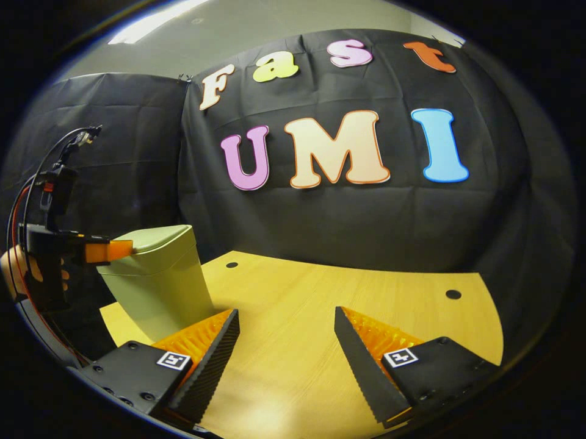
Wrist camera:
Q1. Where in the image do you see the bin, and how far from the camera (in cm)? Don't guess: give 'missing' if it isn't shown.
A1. x=159, y=286, 27.4 cm

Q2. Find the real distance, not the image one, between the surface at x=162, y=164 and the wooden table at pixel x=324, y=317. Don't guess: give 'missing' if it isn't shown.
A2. The distance from the surface at x=162, y=164 to the wooden table at pixel x=324, y=317 is 120.8 cm.

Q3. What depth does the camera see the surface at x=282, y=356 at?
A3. In camera coordinates, the surface at x=282, y=356 has a depth of 33.8 cm.

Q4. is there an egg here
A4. No

